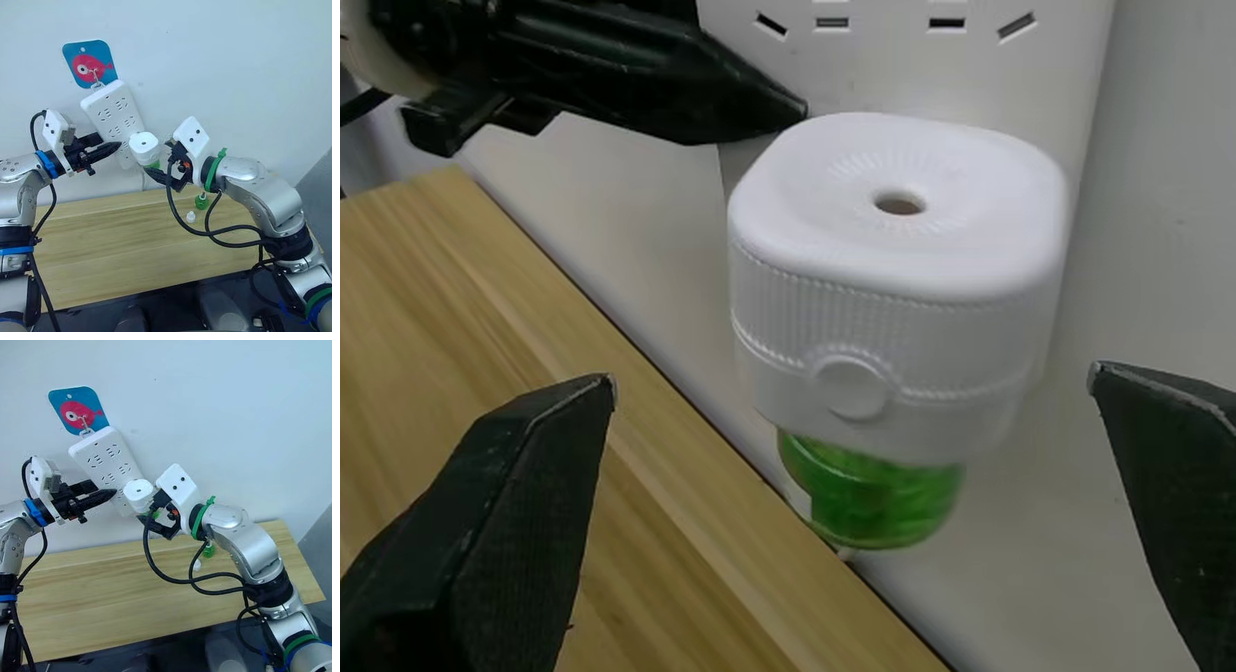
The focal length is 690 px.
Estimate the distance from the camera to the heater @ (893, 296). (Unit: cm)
10.3 cm
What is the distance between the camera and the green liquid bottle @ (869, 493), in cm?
14.5 cm
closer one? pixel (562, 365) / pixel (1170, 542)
Pixel (1170, 542)
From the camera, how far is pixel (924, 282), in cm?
10.1 cm
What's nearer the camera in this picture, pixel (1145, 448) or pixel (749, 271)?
Pixel (1145, 448)
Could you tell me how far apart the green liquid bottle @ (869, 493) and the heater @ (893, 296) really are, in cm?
5.8 cm
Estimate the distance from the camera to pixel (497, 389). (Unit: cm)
44.1 cm
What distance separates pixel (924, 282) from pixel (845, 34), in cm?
7.4 cm
